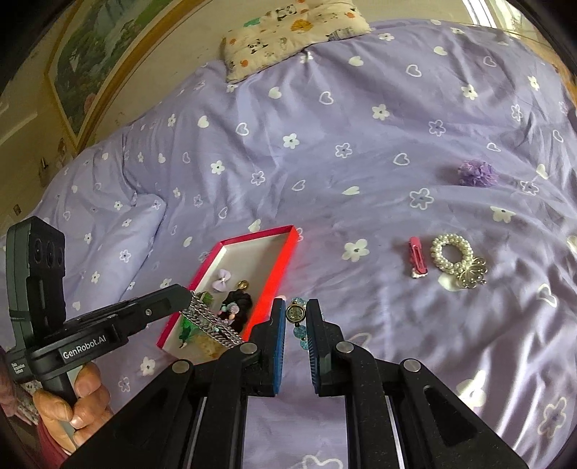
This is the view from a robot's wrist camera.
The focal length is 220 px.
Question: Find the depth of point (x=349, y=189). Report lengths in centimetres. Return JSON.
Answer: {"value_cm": 42.5}

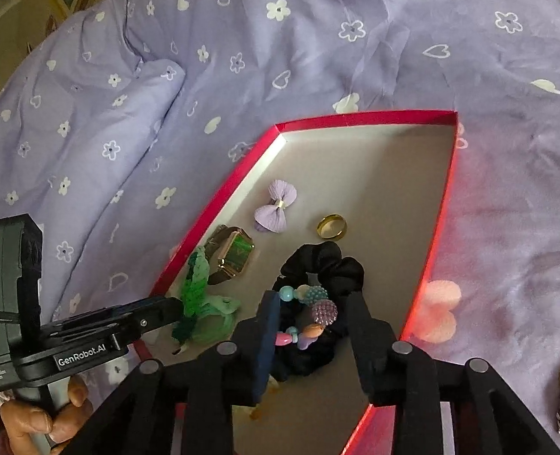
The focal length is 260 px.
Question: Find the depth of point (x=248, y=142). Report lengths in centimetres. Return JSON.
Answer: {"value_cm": 34.1}

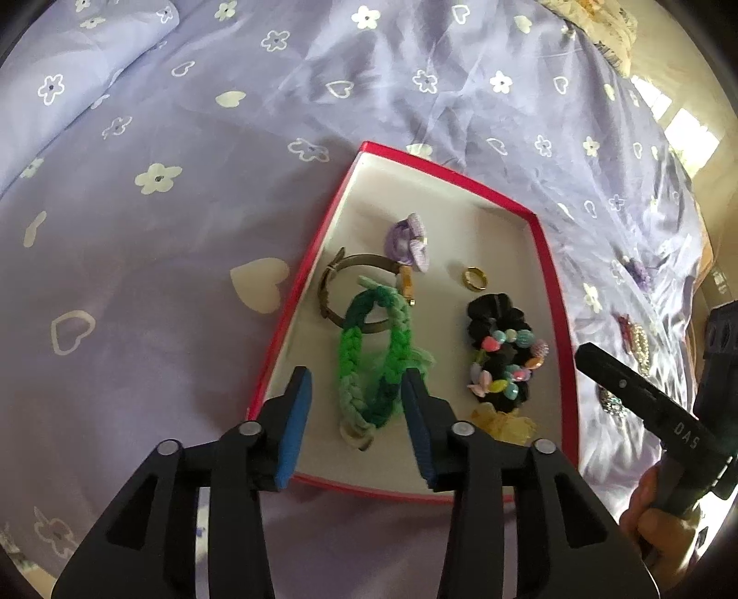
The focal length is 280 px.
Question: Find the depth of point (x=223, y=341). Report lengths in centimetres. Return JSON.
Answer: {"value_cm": 14.6}

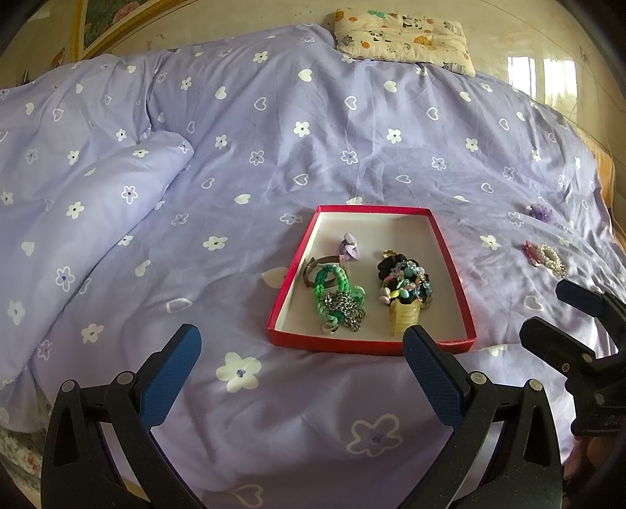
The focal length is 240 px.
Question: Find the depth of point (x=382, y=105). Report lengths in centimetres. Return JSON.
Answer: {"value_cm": 52.1}

